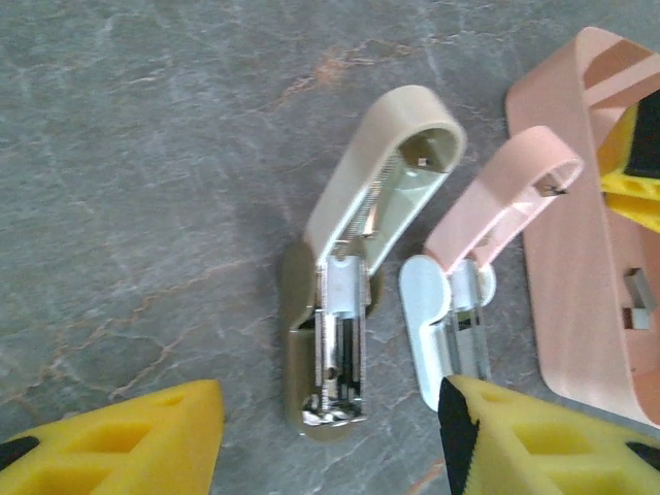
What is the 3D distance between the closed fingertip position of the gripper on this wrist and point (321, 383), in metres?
0.04

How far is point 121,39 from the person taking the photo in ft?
0.43

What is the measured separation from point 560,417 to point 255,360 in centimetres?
9.2

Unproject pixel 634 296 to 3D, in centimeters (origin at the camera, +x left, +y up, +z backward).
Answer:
(-18.8, -2.9, -24.4)

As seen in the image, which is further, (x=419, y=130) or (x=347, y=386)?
(x=347, y=386)

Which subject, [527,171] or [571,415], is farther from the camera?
[527,171]

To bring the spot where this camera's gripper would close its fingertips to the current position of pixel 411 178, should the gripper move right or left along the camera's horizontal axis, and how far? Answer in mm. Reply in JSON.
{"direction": "right", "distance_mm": 22}

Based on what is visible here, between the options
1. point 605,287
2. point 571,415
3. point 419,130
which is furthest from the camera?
point 605,287

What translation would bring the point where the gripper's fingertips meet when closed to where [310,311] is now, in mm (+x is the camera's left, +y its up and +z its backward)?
(5, 15, -30)

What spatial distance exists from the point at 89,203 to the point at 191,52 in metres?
0.06

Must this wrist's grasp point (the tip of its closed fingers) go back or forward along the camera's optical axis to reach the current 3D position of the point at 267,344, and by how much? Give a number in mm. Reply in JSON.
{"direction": "forward", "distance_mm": 44}

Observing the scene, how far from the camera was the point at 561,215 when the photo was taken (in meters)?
0.19

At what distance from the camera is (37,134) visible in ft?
0.38

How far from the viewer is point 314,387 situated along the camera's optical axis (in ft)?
0.42

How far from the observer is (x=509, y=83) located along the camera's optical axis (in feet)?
0.74

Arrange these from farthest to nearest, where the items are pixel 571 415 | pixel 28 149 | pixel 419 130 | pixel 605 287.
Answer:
pixel 605 287
pixel 28 149
pixel 419 130
pixel 571 415

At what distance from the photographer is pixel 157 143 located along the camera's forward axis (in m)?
0.13

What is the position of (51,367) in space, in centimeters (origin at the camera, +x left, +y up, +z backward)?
(7.4, -3.2, -10.8)

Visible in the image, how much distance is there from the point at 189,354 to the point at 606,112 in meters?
0.28

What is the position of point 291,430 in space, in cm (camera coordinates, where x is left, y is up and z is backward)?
(1.1, -6.2, -13.7)

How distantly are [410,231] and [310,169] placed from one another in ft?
0.17

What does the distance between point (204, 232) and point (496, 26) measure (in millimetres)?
206

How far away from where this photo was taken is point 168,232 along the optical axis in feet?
0.42

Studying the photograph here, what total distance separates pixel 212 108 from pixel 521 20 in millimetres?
206

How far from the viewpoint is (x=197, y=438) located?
3.17 inches

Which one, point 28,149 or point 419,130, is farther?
point 28,149

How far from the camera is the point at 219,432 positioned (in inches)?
3.69
